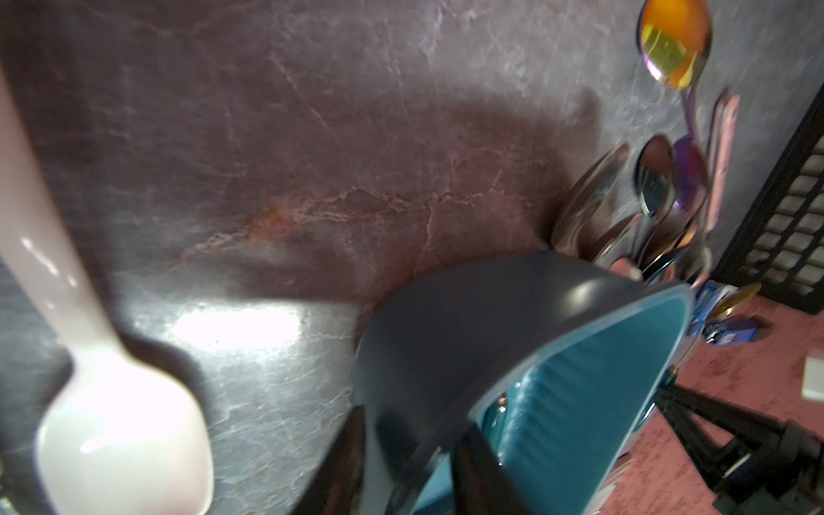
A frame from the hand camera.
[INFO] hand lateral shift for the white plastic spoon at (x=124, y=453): 85 mm to the left
